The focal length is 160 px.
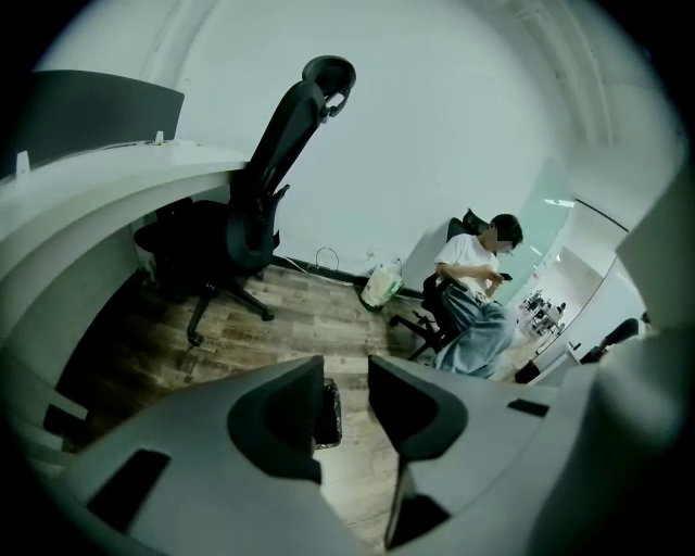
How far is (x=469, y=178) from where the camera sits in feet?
3.400

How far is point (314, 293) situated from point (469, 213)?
142.3 cm

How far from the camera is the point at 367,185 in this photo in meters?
1.007

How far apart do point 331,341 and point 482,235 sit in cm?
124.7

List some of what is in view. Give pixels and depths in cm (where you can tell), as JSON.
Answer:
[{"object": "bin", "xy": [327, 414]}, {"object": "black office chair", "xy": [255, 216], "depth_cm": 54.5}, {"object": "white bag", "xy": [382, 286], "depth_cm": 121.4}]

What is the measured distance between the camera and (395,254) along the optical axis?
1398mm

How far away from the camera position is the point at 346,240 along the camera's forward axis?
124.2 centimetres

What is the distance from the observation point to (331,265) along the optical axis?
1366 mm

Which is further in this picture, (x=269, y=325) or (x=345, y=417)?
(x=269, y=325)

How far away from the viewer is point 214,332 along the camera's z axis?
2.204ft

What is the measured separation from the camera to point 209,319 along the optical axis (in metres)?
0.705

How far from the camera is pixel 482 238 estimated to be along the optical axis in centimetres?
92.7

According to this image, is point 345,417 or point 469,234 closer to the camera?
point 345,417

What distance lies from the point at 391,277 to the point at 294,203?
33.27 inches

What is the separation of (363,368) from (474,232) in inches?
50.17

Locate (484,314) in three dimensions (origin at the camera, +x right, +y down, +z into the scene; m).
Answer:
(0.693, 0.180, 0.664)

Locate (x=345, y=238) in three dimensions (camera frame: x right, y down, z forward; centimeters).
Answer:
(0.2, -30.6, 123.1)

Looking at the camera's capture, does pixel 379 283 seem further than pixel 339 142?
Yes
